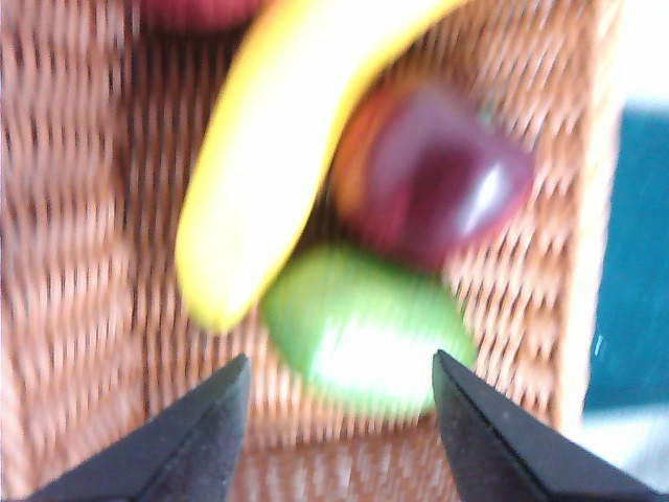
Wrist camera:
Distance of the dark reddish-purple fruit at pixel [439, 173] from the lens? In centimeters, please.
14.1 cm
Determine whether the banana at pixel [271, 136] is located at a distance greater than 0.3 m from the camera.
no
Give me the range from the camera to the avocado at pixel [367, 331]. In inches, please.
6.3 in
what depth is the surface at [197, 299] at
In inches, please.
6.0 in
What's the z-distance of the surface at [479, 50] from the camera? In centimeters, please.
18.7 cm
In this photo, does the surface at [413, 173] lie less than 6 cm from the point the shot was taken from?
no
